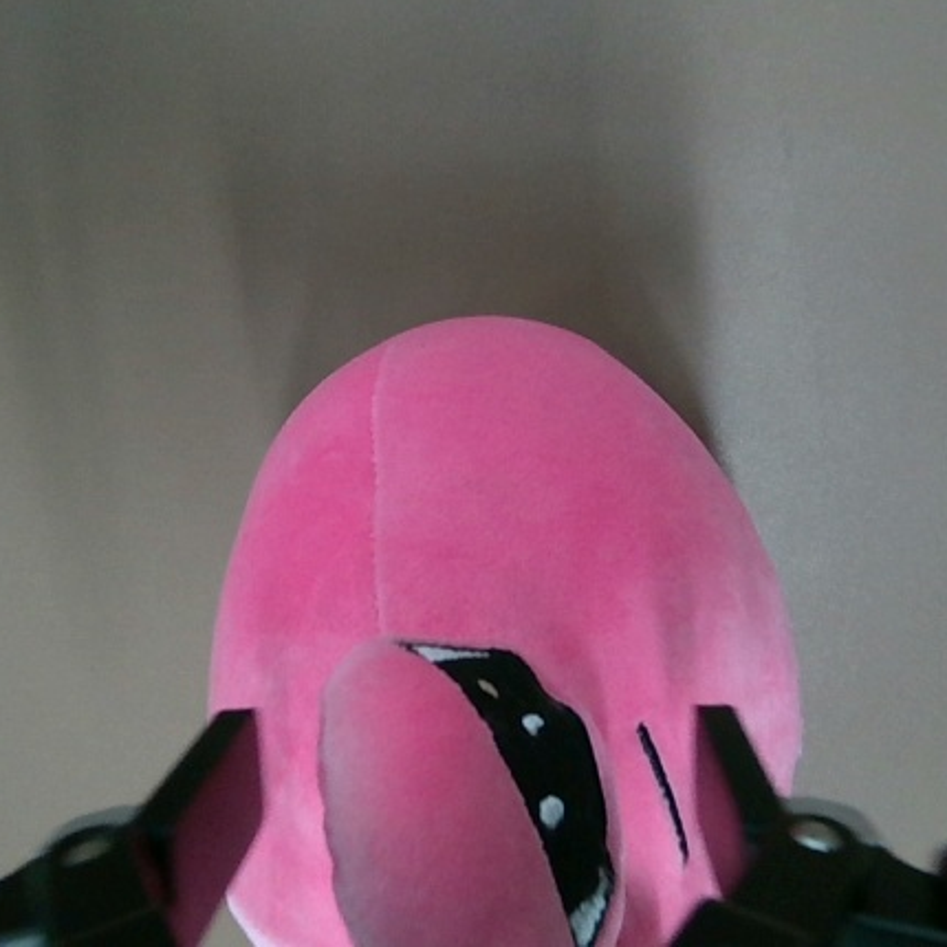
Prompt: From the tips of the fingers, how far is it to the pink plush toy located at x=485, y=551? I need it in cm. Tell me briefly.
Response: 3.5 cm, roughly.

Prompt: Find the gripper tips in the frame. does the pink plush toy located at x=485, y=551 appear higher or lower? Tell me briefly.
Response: The pink plush toy located at x=485, y=551 is higher in the frame.

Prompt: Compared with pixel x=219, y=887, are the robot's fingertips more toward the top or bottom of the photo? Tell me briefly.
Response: The robot's fingertips are nearer the top of the photo than pixel x=219, y=887.

